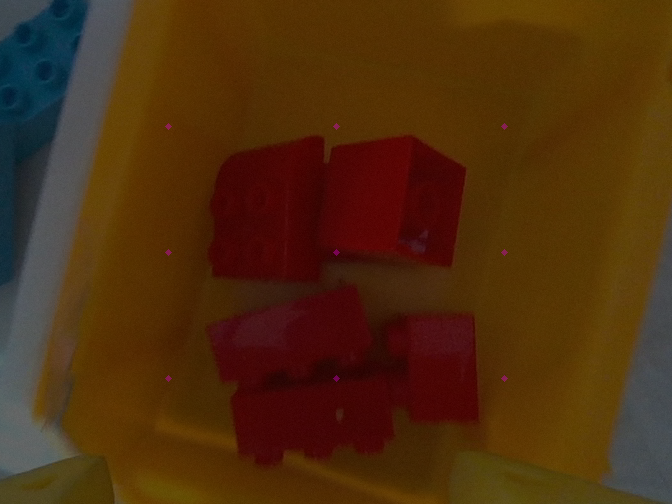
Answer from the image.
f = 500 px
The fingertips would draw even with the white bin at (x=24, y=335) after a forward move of 3.1cm.
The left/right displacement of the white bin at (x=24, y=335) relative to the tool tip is 5.8cm to the left.
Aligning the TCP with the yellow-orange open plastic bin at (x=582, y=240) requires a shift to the right.
